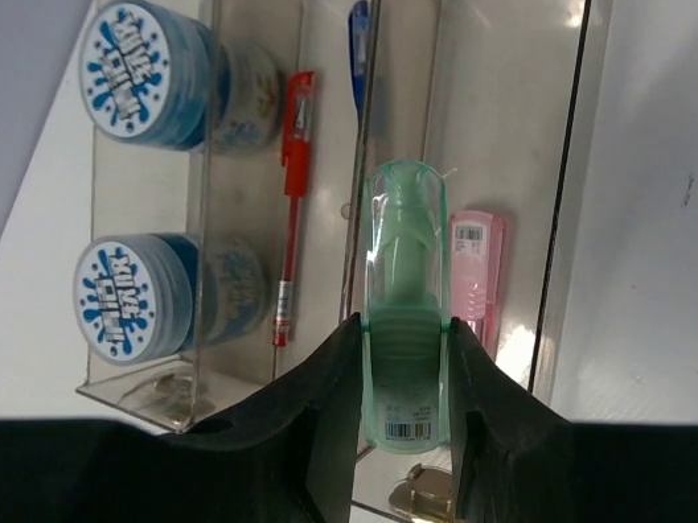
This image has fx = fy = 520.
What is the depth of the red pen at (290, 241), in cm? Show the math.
Real span ≈ 14.9 cm
Endpoints: (284, 345), (301, 72)
Span in the image = √((301 − 284)² + (345 − 72)²) = 274 px
Distance = focal length × real span ÷ span in the image = 520 × 14.9 ÷ 274 = 28.3 cm
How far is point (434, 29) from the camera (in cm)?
24.6
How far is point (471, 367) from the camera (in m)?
0.105
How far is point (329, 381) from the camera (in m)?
0.098
